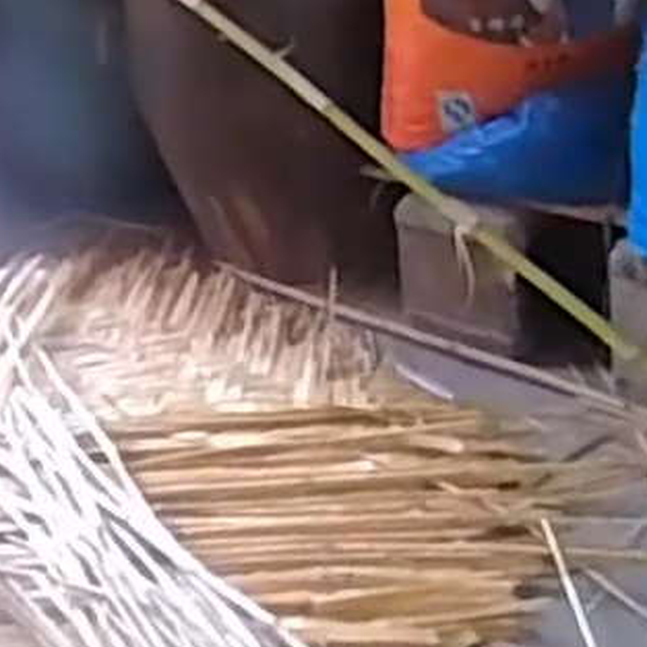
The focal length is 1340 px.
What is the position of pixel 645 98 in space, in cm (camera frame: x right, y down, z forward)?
(32.3, -22.6, 133.3)

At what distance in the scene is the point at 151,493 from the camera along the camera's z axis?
4.491 feet

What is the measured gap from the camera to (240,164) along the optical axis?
5.960ft

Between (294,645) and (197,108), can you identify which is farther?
(197,108)

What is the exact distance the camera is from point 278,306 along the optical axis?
1.746m

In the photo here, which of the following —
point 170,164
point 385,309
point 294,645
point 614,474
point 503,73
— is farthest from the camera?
point 170,164

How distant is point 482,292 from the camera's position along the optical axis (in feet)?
5.112

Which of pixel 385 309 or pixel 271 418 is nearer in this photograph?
pixel 271 418

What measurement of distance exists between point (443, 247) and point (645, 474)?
1.356 ft

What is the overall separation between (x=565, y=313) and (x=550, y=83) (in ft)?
0.836

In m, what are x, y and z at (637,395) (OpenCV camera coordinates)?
(0.338, 0.078, 1.435)

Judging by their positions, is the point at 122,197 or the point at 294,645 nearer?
the point at 294,645

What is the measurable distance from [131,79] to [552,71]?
0.671 metres

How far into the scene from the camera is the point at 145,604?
1.186 meters

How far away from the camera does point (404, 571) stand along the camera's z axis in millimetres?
1211

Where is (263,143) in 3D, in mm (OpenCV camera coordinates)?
(-80, -239, 1775)

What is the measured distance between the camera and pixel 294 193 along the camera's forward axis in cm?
177.7

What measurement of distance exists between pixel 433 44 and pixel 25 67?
2.255 feet

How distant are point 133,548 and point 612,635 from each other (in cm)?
44.7

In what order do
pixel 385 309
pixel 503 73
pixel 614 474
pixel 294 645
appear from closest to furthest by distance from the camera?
pixel 294 645
pixel 614 474
pixel 503 73
pixel 385 309

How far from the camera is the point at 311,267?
1804mm

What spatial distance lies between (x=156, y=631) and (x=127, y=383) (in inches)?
20.18

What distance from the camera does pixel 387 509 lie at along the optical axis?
1.289 m
